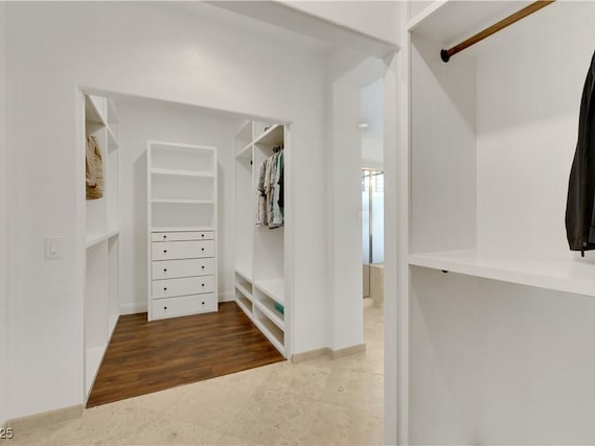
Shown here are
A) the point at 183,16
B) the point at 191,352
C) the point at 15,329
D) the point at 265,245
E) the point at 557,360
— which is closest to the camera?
the point at 557,360

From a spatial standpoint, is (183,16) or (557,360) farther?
(183,16)

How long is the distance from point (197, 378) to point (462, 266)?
1.95 m

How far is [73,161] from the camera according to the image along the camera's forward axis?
5.24 feet

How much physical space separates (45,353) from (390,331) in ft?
6.08

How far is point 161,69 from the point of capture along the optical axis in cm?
181

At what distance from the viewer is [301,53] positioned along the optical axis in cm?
232

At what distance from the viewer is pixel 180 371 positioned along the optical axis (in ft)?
6.91

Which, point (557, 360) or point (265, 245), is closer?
point (557, 360)

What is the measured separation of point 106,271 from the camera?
2.42 meters

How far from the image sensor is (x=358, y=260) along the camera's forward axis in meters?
2.43

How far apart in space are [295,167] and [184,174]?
69.5 inches

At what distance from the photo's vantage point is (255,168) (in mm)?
3150

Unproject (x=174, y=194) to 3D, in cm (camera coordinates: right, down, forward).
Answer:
(-163, -37, 367)

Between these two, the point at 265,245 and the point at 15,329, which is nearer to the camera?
the point at 15,329

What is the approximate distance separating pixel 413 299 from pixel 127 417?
174 cm

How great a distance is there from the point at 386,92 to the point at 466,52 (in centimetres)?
39

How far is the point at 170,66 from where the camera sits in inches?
72.5

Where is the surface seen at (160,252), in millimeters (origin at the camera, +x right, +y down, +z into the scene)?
(-1554, 330, 3155)

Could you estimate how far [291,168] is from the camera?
89.9 inches

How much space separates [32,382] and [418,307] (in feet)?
6.68

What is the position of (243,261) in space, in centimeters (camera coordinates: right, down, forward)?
(-75, 53, 385)

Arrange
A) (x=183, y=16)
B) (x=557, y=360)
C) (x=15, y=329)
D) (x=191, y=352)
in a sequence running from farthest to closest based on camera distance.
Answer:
(x=191, y=352)
(x=183, y=16)
(x=15, y=329)
(x=557, y=360)
